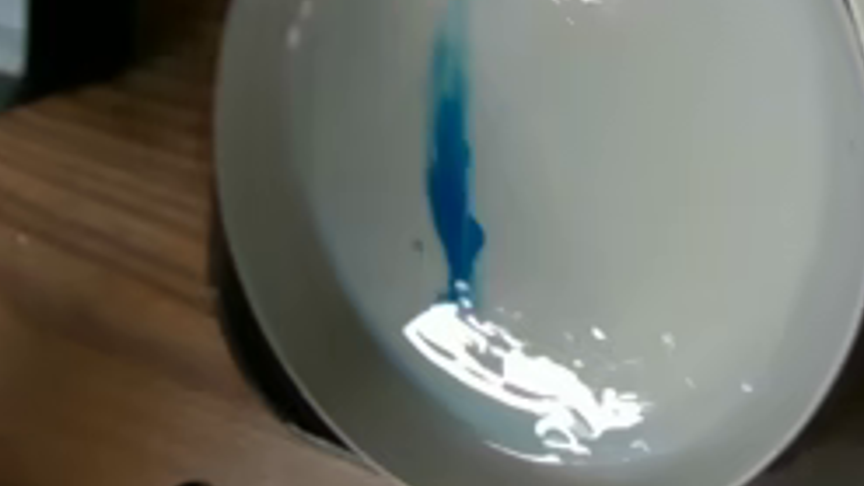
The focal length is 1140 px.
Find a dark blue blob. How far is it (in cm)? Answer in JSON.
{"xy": [445, 68], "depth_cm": 29.9}
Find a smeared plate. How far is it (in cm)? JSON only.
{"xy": [547, 138], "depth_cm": 28.5}
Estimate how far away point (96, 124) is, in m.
0.378
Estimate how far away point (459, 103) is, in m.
0.297
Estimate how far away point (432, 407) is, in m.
0.309
